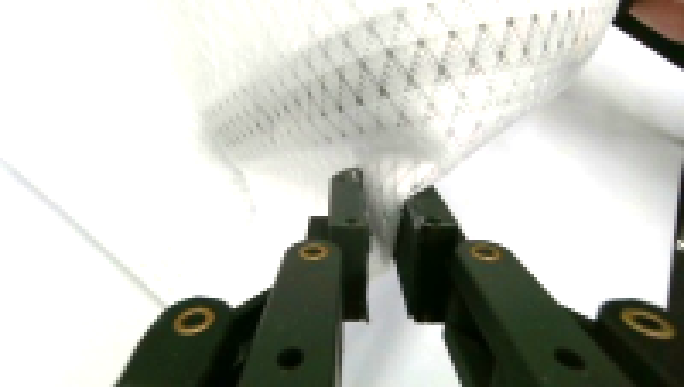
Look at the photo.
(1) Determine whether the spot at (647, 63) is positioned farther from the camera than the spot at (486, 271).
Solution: Yes.
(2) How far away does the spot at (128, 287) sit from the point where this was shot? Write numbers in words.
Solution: Fourteen centimetres.
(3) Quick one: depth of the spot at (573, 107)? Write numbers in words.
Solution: Twenty-nine centimetres.
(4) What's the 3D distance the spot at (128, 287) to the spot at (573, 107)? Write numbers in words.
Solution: Thirty-three centimetres.
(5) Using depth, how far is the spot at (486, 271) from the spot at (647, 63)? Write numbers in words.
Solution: Forty-three centimetres.
